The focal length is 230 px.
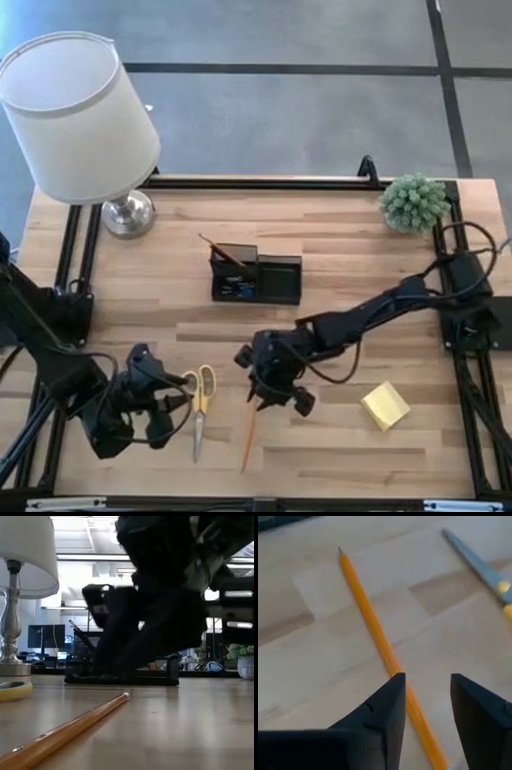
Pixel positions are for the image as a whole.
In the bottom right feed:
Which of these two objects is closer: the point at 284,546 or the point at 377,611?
the point at 377,611

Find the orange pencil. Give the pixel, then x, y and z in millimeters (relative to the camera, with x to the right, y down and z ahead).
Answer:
(369, 622), at (-10, -14, 156)

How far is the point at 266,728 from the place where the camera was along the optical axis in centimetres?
12.4

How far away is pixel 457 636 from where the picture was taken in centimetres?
15.7

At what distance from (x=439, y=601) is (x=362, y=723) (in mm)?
130

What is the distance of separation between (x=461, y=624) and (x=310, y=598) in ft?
0.35

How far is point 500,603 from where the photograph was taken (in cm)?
17.3

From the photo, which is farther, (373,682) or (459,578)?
(459,578)

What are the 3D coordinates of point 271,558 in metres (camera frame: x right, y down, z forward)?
(-0.082, -0.062, 0.177)

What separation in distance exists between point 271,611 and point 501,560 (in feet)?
0.63

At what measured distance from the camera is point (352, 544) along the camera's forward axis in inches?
7.51

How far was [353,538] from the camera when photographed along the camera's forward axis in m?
0.19

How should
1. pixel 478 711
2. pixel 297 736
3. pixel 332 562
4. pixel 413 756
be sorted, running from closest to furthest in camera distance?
1. pixel 297 736
2. pixel 478 711
3. pixel 413 756
4. pixel 332 562

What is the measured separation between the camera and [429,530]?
20.7 centimetres

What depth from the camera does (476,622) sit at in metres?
0.16

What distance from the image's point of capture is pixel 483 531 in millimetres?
214

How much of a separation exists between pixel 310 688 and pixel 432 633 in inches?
3.33

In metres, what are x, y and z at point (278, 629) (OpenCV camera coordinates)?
(-0.066, -0.009, 0.150)
